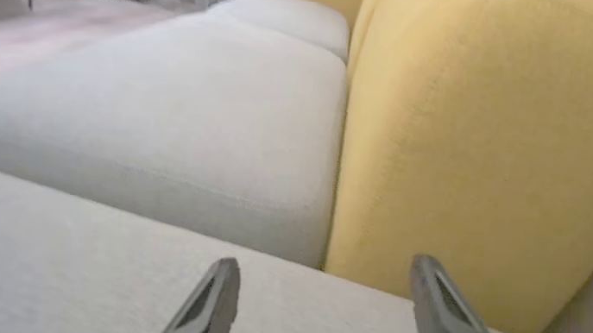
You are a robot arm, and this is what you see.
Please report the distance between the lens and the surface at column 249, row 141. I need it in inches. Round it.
26in
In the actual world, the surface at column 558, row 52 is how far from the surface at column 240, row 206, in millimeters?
391mm
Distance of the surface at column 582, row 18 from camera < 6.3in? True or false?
False
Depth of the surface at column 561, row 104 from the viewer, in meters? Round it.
0.41m
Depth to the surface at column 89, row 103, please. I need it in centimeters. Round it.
64cm
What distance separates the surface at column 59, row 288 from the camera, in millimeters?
298mm
